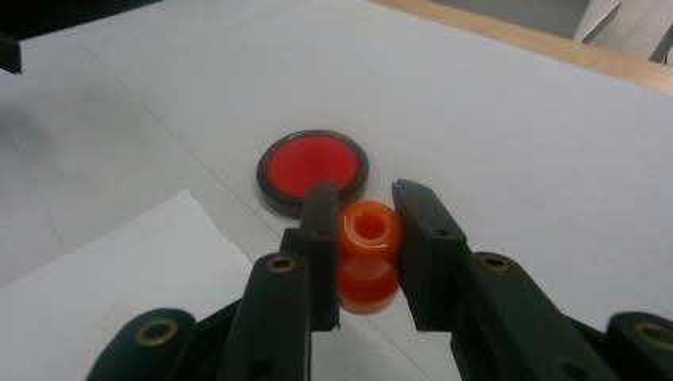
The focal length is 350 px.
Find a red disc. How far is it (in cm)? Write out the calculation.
Location: (315, 159)
Opposite edges: (267, 174), (356, 156)
Size in pixels = √((356 - 267)² + (174 - 156)²) = 91 px
True size ≈ 5.6 cm
Depth = focal length × true size / size in pixels = 350 × 5.6 / 91 = 21.5 cm
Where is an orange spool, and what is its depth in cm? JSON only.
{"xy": [375, 254], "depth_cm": 8.7}
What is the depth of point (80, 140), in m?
0.26
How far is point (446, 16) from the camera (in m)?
0.43
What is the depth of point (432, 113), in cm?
26.5
